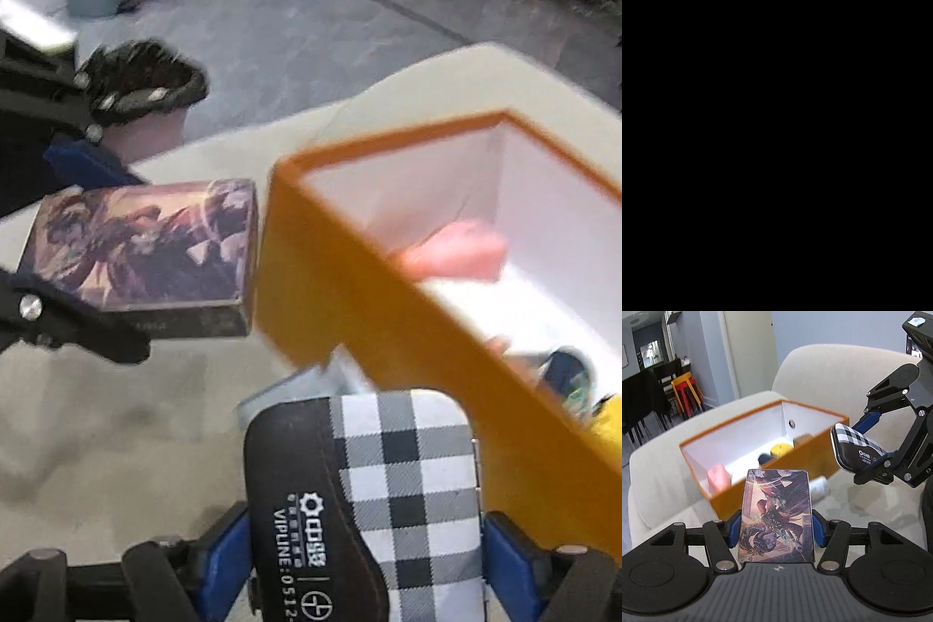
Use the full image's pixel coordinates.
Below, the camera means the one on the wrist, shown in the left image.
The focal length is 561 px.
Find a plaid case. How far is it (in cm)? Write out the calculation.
Location: (374, 519)
Edges: (362, 538), (480, 522)
Size in pixels = √((480 - 362)² + (538 - 522)²) = 119 px
Actual size ≈ 2.6 cm
Depth = focal length · actual size / size in pixels = 561 · 2.6 / 119 = 12.3 cm
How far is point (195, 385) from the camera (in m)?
0.304
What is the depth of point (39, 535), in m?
0.236
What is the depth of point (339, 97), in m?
1.384
